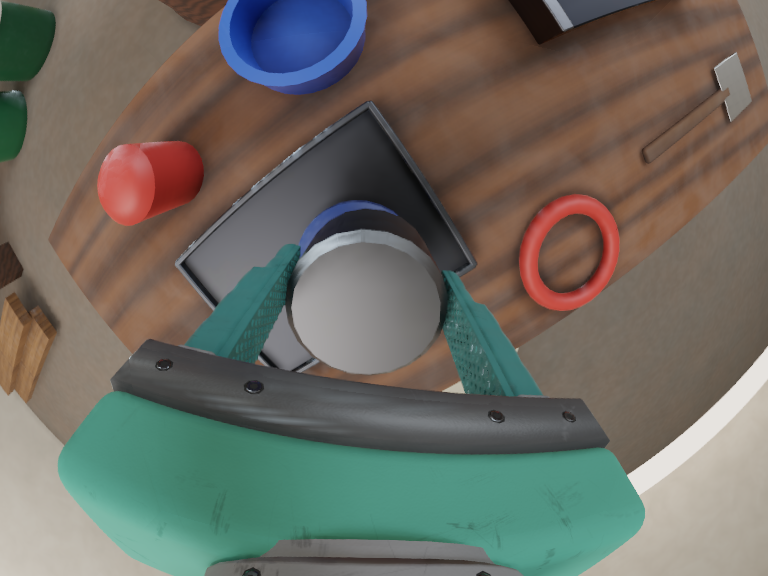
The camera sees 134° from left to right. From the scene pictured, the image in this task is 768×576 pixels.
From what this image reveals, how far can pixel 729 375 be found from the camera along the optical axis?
5.351 ft

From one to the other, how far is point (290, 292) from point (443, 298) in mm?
81

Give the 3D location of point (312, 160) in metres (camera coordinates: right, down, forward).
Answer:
(-0.056, -0.099, 0.240)

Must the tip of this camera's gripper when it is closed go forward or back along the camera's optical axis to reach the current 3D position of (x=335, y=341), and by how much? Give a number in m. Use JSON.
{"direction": "back", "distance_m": 0.028}

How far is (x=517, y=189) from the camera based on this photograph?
0.263 metres

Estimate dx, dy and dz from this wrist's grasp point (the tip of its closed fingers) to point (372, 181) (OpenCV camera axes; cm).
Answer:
(0.0, -7.5, 4.1)

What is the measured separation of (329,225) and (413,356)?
3.65 inches

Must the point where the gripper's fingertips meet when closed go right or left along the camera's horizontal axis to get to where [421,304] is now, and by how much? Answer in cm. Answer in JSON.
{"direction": "right", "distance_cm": 2.9}

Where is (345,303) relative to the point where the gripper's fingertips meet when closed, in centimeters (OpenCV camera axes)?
(-1.1, 1.6, -3.8)

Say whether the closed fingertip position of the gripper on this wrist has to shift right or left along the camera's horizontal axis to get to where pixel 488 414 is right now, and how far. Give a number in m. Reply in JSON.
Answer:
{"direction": "right", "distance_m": 0.035}

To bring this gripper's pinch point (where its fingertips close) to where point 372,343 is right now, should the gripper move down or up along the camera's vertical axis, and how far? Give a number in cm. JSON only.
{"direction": "down", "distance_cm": 3.9}

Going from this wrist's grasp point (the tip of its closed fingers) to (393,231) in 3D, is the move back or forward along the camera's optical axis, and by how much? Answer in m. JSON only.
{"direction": "back", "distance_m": 0.041}

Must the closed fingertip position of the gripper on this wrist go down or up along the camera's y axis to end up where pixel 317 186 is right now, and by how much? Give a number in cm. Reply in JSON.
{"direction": "up", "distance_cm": 7.2}

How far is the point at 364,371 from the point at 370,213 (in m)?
0.096

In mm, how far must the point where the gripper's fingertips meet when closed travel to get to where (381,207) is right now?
67

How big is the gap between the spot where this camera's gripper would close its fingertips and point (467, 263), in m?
0.106

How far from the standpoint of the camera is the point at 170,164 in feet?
0.640

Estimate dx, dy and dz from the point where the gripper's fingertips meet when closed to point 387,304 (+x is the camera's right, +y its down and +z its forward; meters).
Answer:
(0.011, 0.017, -0.037)

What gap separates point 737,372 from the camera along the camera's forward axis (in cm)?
163.8

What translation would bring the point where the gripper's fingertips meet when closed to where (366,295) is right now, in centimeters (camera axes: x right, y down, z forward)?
(0.0, 1.2, -3.9)
